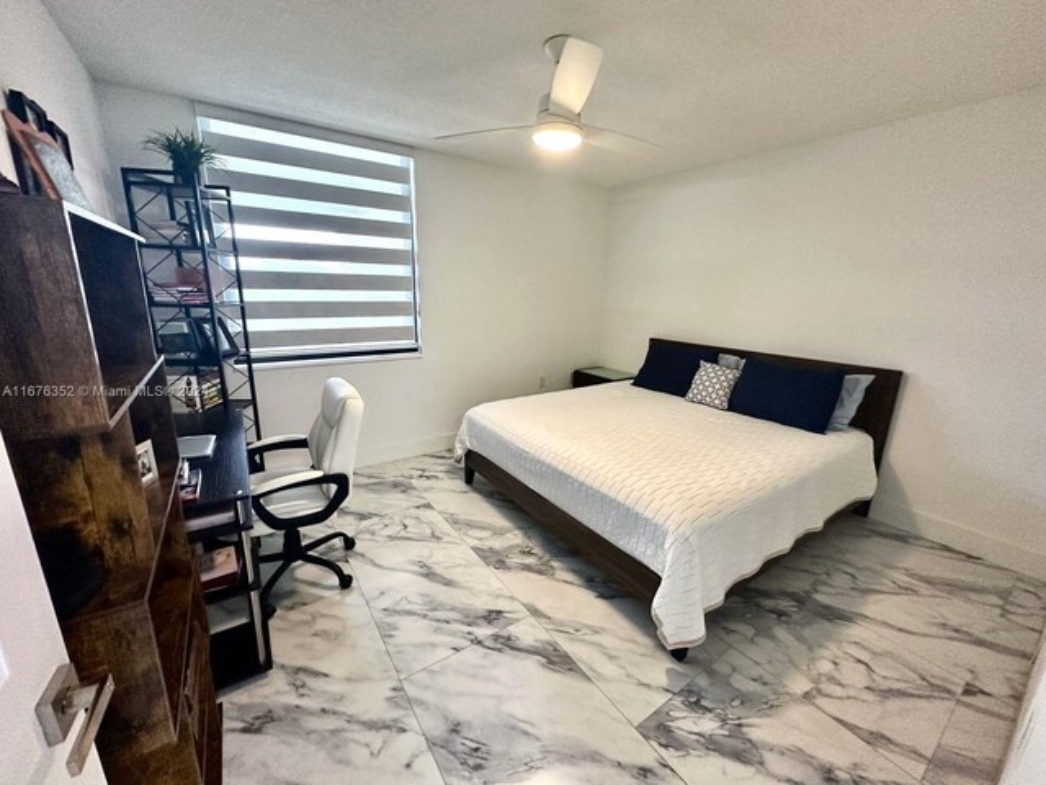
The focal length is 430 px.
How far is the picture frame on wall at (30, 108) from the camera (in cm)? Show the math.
Edge pixels: (5, 91), (49, 129)
True span ≈ 18.1 cm
Span in pixels = √((49 − 5)² + (129 − 91)²) = 58 px
Depth = focal length × true span ÷ span in pixels = 430 × 18.1 ÷ 58 = 134.2 cm
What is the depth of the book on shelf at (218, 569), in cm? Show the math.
Edge pixels: (199, 574), (239, 566)
True span ≈ 14.8 cm
Span in pixels = √((239 − 199)² + (574 − 566)²) = 41 px
Depth = focal length × true span ÷ span in pixels = 430 × 14.8 ÷ 41 = 155.2 cm
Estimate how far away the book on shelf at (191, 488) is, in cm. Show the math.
Edge pixels: (190, 471), (190, 502)
True span ≈ 10.3 cm
Span in pixels = 502 − 471 = 31 px
Depth = focal length × true span ÷ span in pixels = 430 × 10.3 ÷ 31 = 142.9 cm
